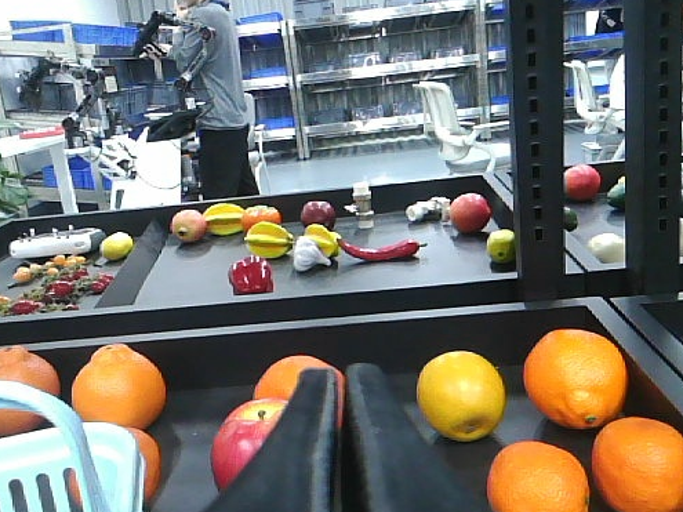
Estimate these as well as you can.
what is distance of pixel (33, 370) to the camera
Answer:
~789 mm
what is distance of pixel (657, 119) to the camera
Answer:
~747 mm
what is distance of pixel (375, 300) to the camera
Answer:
~930 mm
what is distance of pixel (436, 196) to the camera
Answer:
~1542 mm
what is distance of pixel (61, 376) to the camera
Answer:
~849 mm
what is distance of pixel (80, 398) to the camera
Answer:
~742 mm
